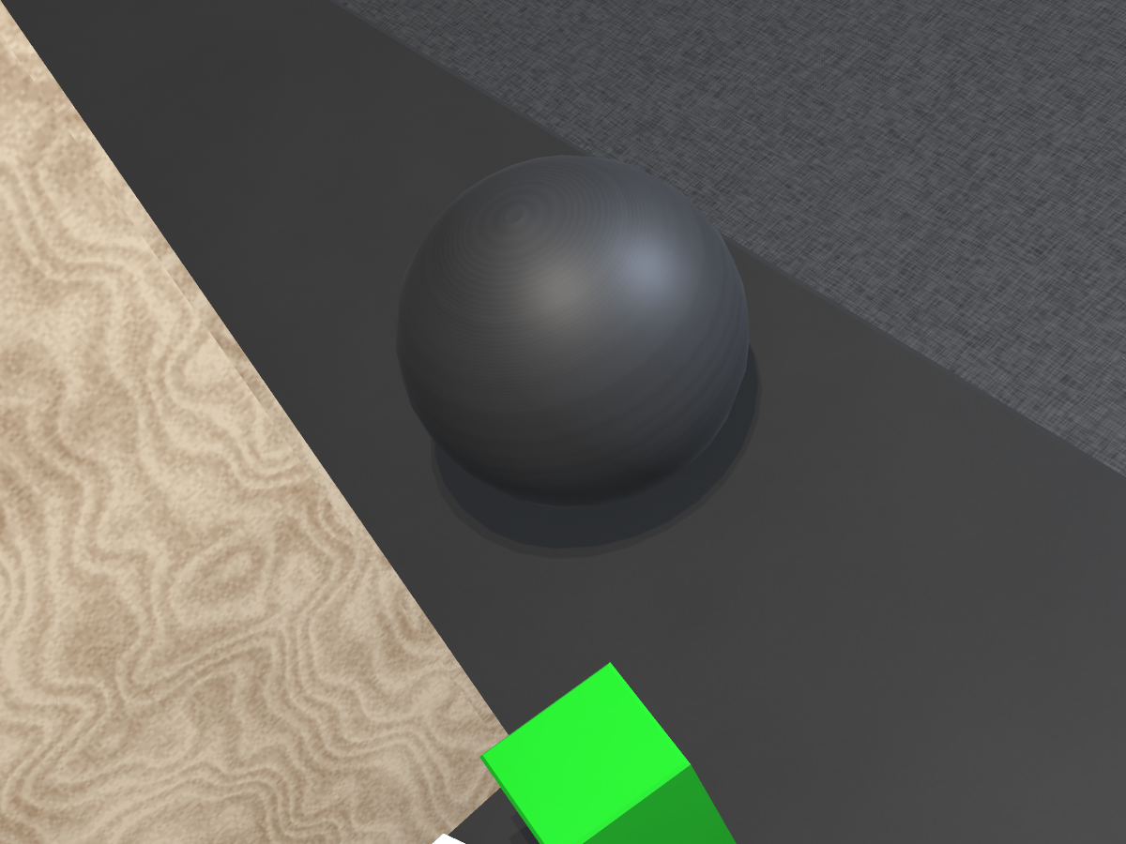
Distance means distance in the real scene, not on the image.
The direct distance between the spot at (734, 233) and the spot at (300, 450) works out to 122.5 cm.
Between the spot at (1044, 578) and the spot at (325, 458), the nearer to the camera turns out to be the spot at (1044, 578).
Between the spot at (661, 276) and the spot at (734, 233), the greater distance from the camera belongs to the spot at (734, 233).
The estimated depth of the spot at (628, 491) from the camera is 43.3 cm.
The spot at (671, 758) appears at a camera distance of 37.4 cm.
